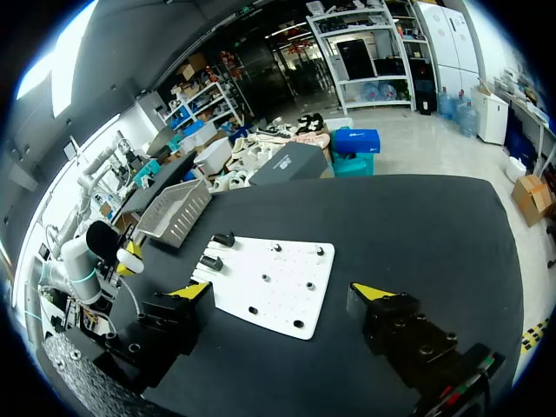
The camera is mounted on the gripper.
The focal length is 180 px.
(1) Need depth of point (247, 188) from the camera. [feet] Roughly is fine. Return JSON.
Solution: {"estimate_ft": 2}
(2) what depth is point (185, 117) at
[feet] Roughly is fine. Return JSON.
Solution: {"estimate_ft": 11}
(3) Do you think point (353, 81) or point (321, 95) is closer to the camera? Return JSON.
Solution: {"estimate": "point (353, 81)"}
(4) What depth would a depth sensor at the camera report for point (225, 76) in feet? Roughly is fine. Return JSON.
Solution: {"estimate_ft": 8}
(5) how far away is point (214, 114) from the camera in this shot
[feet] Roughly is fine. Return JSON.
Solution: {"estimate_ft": 11}
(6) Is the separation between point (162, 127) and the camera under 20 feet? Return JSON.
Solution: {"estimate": true}
